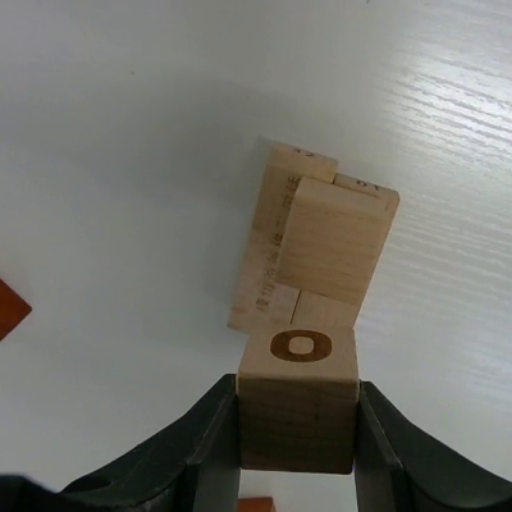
Q: Laying a cloth over one half of the frame, left or right, which half leaves the tan cube seen at x=338, y=224 covered?
A: right
Q: Seen from the camera, which direction should I sweep my arm to get from the tan cube seen at x=338, y=224 over to the tan block seen at x=261, y=301: left or right?
A: left
